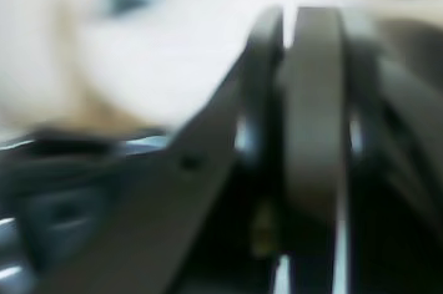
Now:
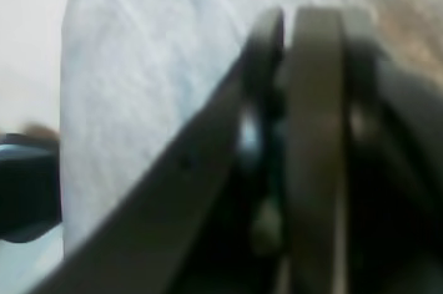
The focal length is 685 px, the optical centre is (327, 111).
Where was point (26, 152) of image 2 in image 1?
[164, 144]
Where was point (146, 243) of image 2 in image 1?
on the gripper
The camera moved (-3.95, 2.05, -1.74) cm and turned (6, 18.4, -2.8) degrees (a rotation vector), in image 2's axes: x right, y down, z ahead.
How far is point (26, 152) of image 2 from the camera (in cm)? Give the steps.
Same point in image 1: (164, 144)
Lens distortion: small
With the camera's turn undone = (164, 144) rotated by (-6, -18.4, 2.8) degrees = (-105, 212)
Disparity in x = -105 - 26 = -131 px
Pixels from centre = -105 - 327 = -432 px
Depth = (focal length × move right - pixels from centre × move ahead) / disparity = (685 × (-3.95) - (-432) × (-1.74)) / (-131) = (-2705.75 - 751.68) / (-131) = -3457.43 / (-131) = 26.4 cm
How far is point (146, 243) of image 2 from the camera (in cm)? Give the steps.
Same point in image 1: it moves with the camera, so can't triangulate
Depth ≈ 7.2 cm
